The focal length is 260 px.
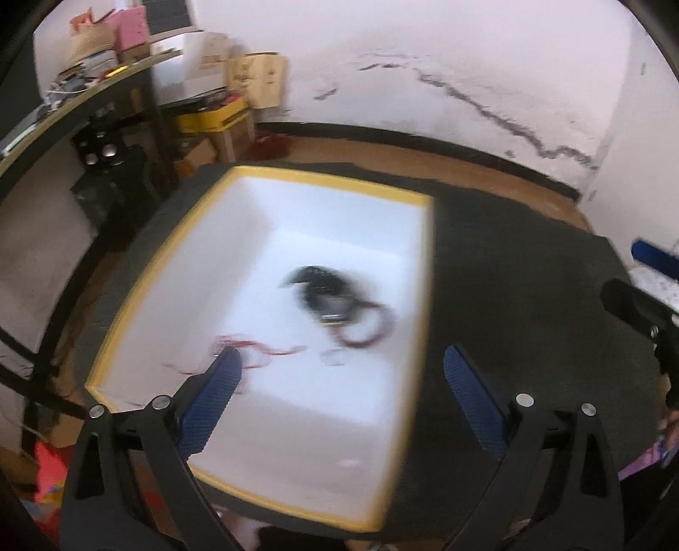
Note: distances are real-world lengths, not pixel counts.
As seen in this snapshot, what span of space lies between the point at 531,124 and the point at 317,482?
1922mm

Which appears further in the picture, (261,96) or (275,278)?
(261,96)

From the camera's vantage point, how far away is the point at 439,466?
197mm

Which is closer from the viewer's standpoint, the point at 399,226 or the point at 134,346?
the point at 134,346

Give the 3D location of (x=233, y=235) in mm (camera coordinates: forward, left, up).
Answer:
(335, 146, 53)

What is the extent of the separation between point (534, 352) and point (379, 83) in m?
1.50

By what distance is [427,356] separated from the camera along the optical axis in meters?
0.27

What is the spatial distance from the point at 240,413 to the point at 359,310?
0.579ft

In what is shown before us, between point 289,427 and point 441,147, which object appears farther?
point 441,147

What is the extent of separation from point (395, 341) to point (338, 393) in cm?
8.6

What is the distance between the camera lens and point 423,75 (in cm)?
108.4

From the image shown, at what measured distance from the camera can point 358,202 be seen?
11.73 inches

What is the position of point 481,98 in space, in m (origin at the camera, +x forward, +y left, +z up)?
(1.102, -0.829, 1.029)

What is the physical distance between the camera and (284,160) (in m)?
1.34

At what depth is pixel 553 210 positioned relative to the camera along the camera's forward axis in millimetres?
1255

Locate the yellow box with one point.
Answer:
(418, 296)

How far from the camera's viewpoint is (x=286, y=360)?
265mm

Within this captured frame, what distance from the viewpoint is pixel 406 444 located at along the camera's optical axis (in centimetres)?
21.4
